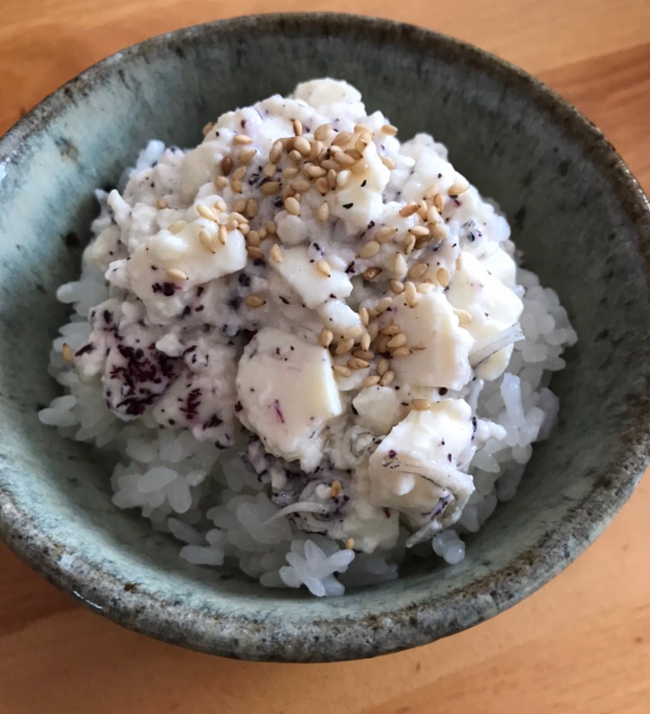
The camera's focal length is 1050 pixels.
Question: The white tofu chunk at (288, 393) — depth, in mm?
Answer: Approximately 178 mm

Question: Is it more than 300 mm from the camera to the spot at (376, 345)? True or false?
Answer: False

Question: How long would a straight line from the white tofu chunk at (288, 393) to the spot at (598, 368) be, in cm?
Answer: Approximately 6.2 cm

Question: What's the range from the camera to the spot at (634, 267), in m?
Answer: Approximately 0.194 m

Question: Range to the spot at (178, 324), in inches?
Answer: Approximately 7.3 in

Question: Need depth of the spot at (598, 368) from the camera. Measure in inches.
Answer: Approximately 7.8 in

